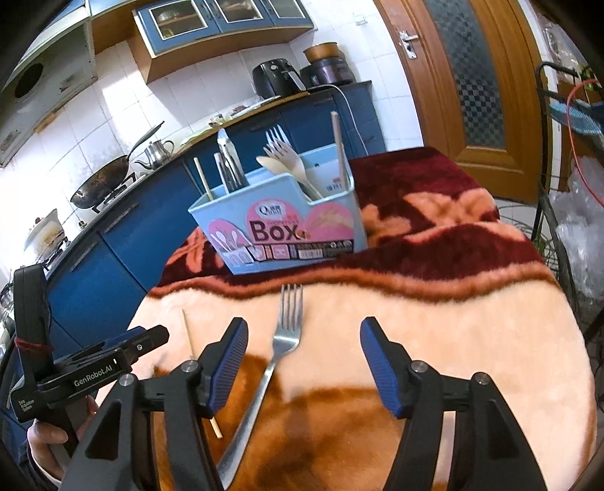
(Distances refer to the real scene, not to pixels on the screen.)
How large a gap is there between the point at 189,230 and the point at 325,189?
0.65m

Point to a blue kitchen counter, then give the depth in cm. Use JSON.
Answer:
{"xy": [125, 242], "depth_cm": 60.1}

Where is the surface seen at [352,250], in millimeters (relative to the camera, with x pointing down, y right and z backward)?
(-13, 55, -250)

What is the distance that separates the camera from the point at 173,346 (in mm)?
240

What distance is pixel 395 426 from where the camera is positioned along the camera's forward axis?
108 mm

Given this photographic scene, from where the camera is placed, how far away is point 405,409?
0.06m

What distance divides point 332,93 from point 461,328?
1.26 metres

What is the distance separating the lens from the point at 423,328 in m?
0.15

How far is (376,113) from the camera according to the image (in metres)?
1.25

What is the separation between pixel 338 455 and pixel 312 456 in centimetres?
1.8

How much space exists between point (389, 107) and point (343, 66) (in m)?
0.40

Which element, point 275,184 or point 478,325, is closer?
point 478,325

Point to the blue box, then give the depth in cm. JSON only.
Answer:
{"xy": [287, 223], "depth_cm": 23.4}

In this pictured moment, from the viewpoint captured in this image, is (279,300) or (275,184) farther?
(279,300)

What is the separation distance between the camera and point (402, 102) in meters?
1.09

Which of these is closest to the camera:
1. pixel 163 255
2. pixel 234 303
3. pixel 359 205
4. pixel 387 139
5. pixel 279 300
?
pixel 279 300

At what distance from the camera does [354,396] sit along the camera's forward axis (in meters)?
0.14

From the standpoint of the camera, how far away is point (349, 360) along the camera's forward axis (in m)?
0.16

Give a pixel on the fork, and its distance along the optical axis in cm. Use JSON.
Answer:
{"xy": [281, 340], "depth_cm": 19.4}

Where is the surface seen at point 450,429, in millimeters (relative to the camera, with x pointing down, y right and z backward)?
(100, 88, -90)
